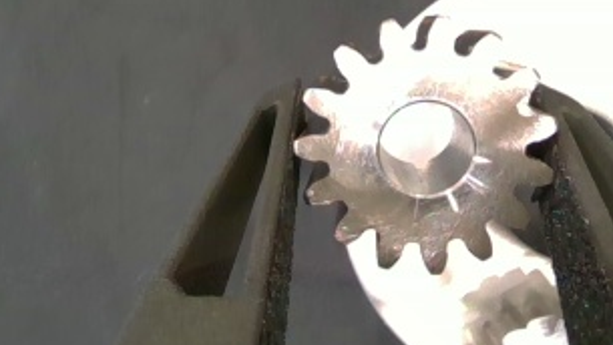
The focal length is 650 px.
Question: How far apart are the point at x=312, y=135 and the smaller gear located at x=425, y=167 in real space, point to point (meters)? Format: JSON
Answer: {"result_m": 0.019}

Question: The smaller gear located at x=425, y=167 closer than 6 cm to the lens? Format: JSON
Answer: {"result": false}

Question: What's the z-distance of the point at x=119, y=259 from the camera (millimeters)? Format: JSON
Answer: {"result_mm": 216}

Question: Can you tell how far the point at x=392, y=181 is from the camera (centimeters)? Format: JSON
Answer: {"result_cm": 10.5}

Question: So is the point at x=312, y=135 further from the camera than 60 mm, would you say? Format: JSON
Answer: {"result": true}

